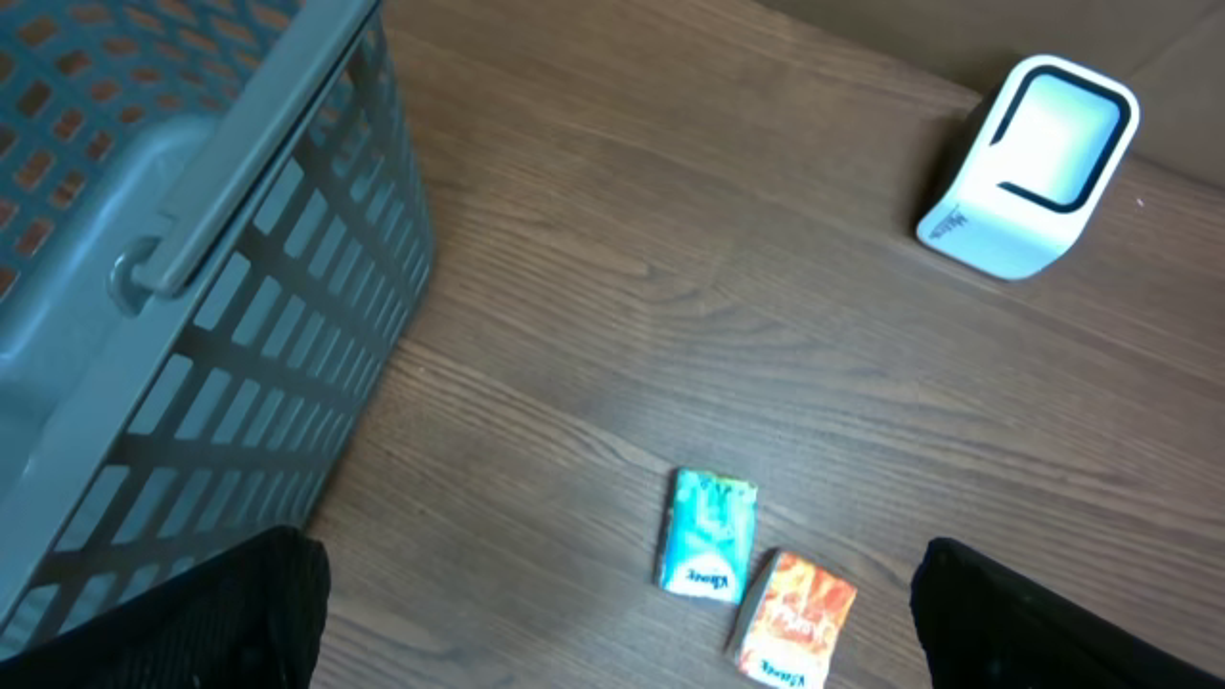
Grasp planning: width of the white barcode scanner?
(a) 15.3 cm
(b) 9.1 cm
b
the grey slatted basket or the pale green printed packet nearer to camera
(a) the pale green printed packet
(b) the grey slatted basket
b
So how far away from us is the white barcode scanner in this picture?
(a) 65.2 cm
(b) 25.6 cm
(c) 16.0 cm
(d) 40.8 cm
d
How wide is the pale green printed packet, so I know how far to open the claw?
(a) 2.6 cm
(b) 5.3 cm
(c) 3.7 cm
b
